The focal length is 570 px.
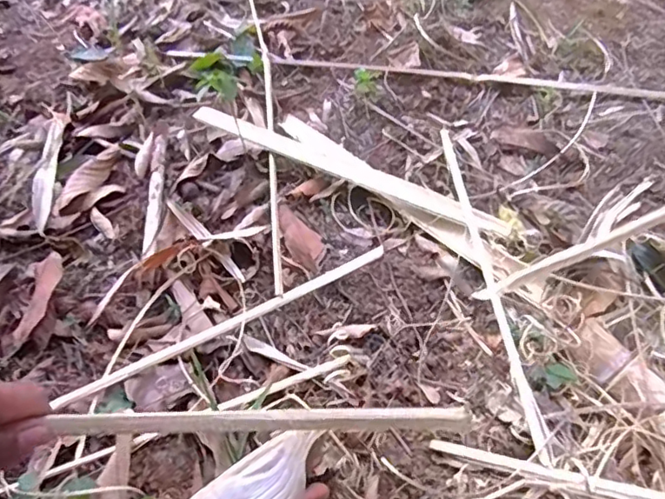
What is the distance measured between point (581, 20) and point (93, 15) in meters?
0.891

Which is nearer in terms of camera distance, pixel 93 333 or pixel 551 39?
pixel 93 333

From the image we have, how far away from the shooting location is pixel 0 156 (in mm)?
859

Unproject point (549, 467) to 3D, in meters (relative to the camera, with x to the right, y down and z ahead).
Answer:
(0.195, 0.195, 0.507)

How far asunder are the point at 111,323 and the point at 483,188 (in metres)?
0.492

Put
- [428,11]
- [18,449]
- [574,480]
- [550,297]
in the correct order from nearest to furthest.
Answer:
[18,449], [574,480], [550,297], [428,11]

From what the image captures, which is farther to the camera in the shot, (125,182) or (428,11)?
(428,11)

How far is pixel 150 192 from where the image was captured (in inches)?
29.87

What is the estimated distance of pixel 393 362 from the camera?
0.596 m

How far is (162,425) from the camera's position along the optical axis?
1.018 ft

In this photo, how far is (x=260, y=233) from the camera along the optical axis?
70.9cm

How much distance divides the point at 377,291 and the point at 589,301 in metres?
0.230

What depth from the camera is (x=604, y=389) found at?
54.7cm

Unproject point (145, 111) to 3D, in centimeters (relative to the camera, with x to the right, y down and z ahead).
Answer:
(-29.0, -21.4, 87.8)

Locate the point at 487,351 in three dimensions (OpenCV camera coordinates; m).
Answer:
(0.168, 0.111, 0.614)

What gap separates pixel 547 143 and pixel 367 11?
405 mm

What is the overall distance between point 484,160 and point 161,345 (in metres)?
0.477

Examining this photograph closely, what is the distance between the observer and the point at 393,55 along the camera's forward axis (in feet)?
2.969

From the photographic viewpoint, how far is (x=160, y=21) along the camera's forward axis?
3.398ft

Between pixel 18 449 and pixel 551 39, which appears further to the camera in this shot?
pixel 551 39

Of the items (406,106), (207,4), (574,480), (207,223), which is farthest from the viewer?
(207,4)

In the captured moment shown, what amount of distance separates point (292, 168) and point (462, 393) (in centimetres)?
36.8

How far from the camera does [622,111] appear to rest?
0.794 m
